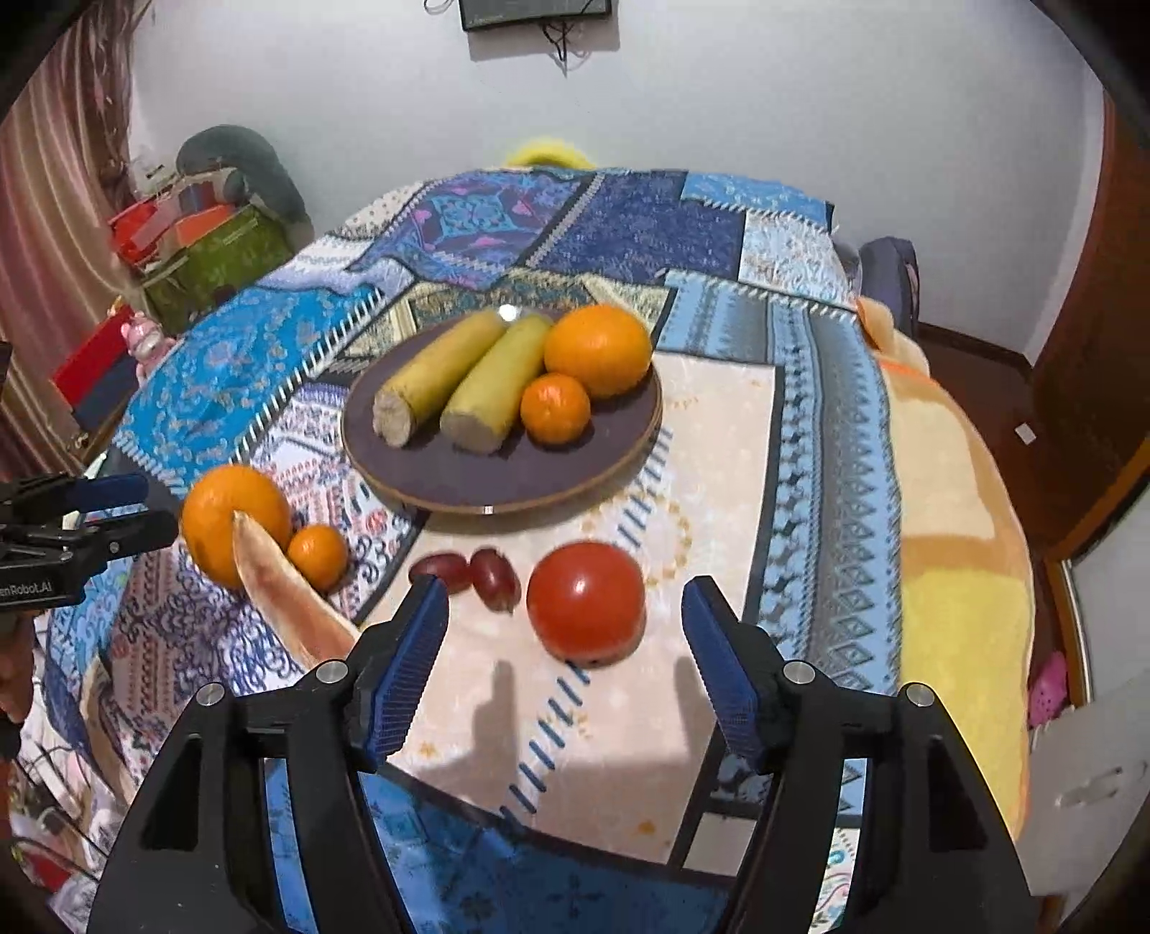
Any idea how wide the small orange is? Answer: 3.7 centimetres
How far is the red tomato from me, looking through this camera? Answer: 15.7 centimetres
i need the depth for the dark round plate Answer: 23.3 centimetres
